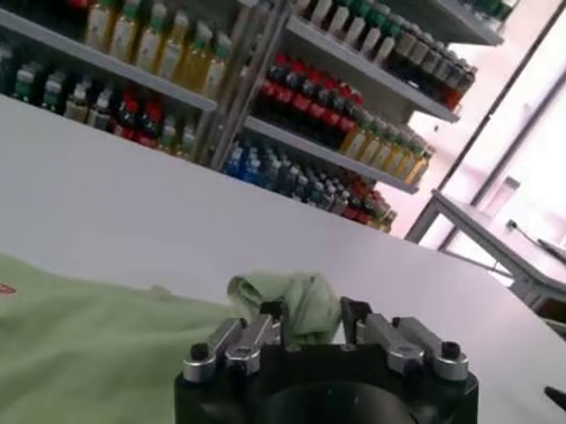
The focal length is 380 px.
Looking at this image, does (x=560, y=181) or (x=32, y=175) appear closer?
(x=32, y=175)

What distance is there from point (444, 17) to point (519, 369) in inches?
59.35

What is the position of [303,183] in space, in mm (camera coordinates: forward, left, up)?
(1543, -84, 114)

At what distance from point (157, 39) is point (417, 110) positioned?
4.148 ft

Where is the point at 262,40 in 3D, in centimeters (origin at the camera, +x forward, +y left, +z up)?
(114.1, 6.2, 51.0)

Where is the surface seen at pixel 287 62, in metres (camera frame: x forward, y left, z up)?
(1.351, -0.017, 0.527)

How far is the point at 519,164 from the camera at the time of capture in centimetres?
264.4

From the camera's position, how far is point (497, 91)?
2.30m

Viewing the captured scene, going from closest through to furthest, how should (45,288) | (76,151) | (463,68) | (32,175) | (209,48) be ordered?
(45,288)
(32,175)
(76,151)
(209,48)
(463,68)

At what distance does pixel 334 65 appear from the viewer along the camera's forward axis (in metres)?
1.68

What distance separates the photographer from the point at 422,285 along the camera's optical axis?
595mm

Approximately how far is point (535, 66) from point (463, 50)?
0.57 metres

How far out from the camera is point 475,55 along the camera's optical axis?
2.14 meters

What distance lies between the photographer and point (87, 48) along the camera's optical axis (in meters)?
1.11

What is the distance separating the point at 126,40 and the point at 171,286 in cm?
109.5

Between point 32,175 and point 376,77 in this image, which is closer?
point 32,175

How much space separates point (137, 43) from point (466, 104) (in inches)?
75.55

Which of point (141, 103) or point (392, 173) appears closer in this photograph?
point (141, 103)

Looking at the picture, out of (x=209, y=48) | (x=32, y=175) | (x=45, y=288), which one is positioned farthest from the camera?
(x=209, y=48)

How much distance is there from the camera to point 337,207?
1640mm

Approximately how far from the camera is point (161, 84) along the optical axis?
1220 mm

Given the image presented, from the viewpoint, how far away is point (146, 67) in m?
1.22

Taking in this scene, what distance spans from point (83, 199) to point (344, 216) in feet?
4.56
